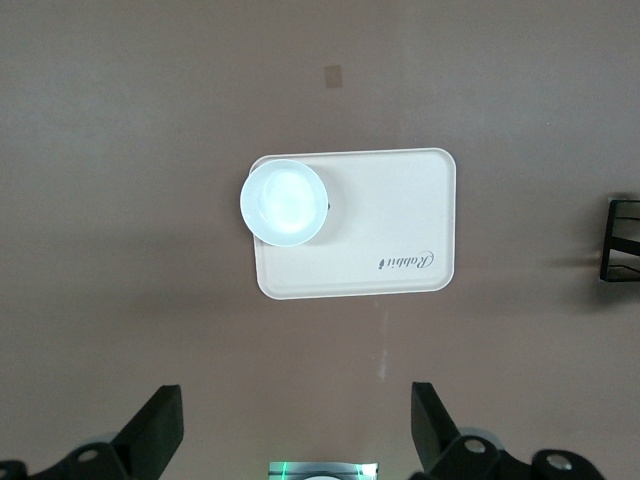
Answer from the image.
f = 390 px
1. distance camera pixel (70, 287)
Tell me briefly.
From the lens, pixel (70, 287) is about 0.593 m away.
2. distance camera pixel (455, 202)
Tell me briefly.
From the lens, pixel (455, 202) is about 0.587 m away.
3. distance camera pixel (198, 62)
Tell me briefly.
From the lens, pixel (198, 62) is about 0.537 m away.
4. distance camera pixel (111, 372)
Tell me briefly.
From the lens, pixel (111, 372) is about 0.621 m away.
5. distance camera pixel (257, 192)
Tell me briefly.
From the lens, pixel (257, 192) is about 0.543 m away.
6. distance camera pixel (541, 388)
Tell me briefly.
From the lens, pixel (541, 388) is about 0.651 m away.
